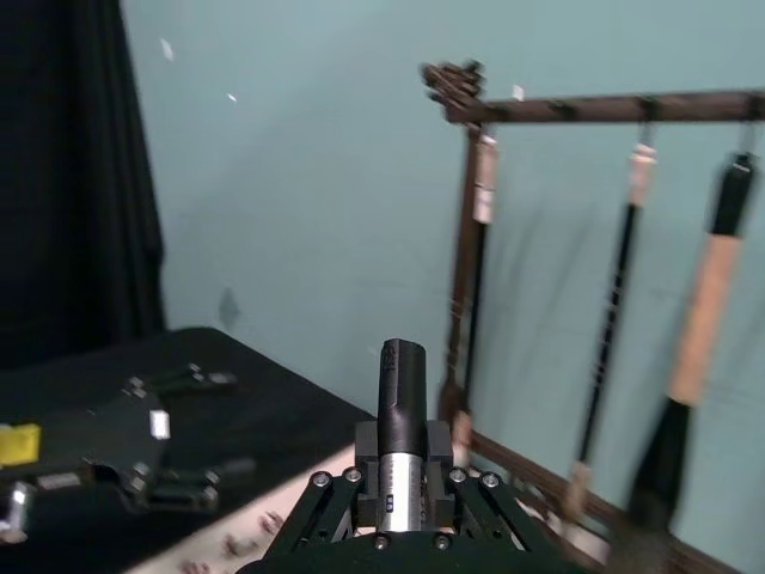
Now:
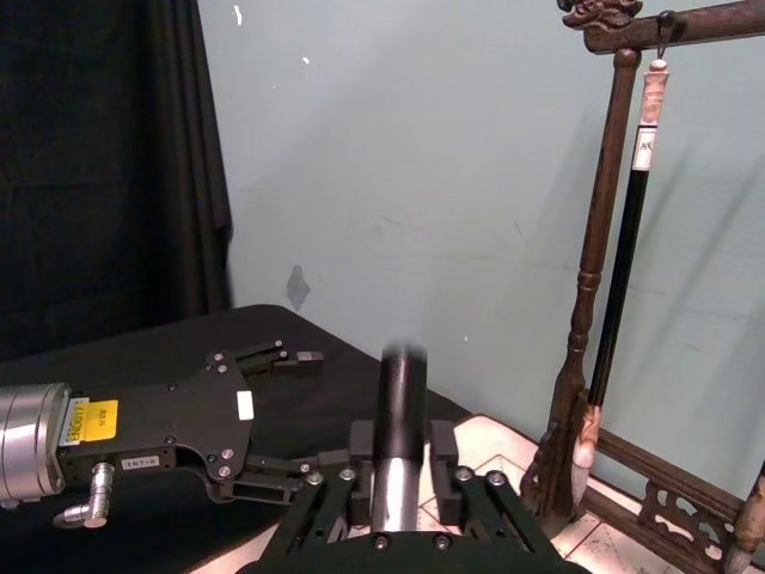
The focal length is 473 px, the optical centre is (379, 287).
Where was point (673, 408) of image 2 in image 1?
[544, 411]
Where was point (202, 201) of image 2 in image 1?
[133, 226]
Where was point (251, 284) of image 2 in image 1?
[184, 306]
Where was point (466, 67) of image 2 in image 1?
[371, 115]
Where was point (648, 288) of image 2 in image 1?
[520, 310]
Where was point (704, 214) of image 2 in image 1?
[557, 249]
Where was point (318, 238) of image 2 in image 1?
[247, 263]
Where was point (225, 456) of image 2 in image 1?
[139, 470]
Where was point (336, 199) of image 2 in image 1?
[262, 227]
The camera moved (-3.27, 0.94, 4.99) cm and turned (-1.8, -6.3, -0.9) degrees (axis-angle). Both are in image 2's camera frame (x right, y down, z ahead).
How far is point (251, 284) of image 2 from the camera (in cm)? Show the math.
Match in image 1: (184, 306)
Lens distortion: small
With the camera's turn undone = (184, 306) rotated by (1.8, 6.3, 0.9) degrees = (242, 288)
Shift in x = 242 - 251 = -9 px, too small to triangulate
Depth by eye ~ 88.1 cm
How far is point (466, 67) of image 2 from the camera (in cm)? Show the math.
Match in image 1: (371, 115)
Lens distortion: small
With the camera's turn undone = (371, 115) rotated by (1.8, 6.3, 0.9) degrees = (426, 97)
Shift in x = 426 - 466 = -40 px
Pixels from centre = 426 - 379 = 47 px
Depth = (focal length * move right - pixels from centre * move ahead) / shift = (473 * (-3.27) - 47 * 4.99) / (-40) = (-1546.71 - 234.53) / (-40) = -1781.24 / (-40) = 44.5 cm
